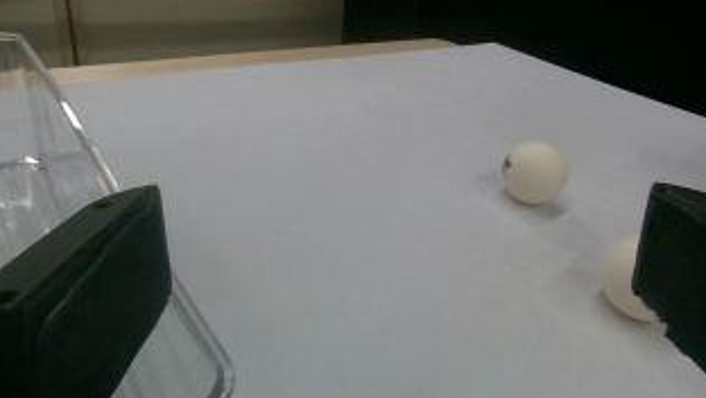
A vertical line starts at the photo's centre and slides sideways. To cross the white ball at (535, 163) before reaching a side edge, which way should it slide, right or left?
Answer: Right
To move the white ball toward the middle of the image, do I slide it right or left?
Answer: Left
